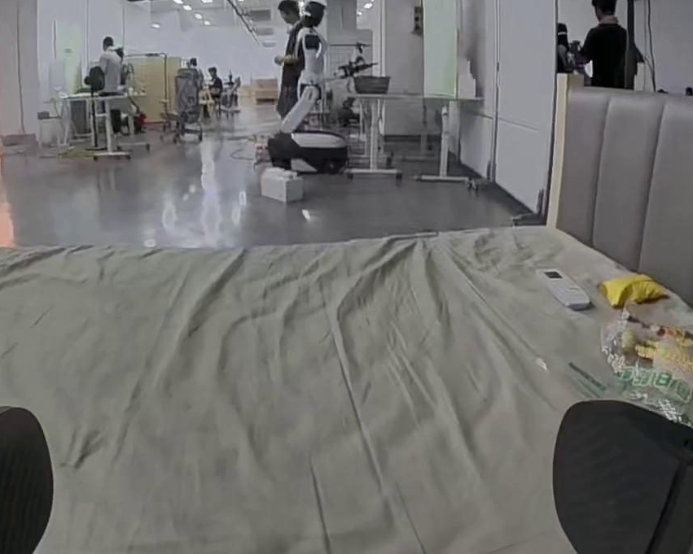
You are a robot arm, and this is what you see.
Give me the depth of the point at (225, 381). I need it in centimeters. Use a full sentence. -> Relative to the camera, the point at (225, 381) sits at a depth of 56 cm.
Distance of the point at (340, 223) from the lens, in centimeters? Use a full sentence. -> Seen from the camera, the point at (340, 223) lies at a depth of 279 cm.
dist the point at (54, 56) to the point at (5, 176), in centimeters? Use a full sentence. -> In the real scene, the point at (54, 56) and the point at (5, 176) are separated by 278 cm, point to point.
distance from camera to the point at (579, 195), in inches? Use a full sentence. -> Relative to the camera, the point at (579, 195) sits at a depth of 38 in.
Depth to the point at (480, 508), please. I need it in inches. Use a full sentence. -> The camera is separated from the point at (480, 508) by 15 in.
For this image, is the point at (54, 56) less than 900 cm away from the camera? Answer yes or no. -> Yes.
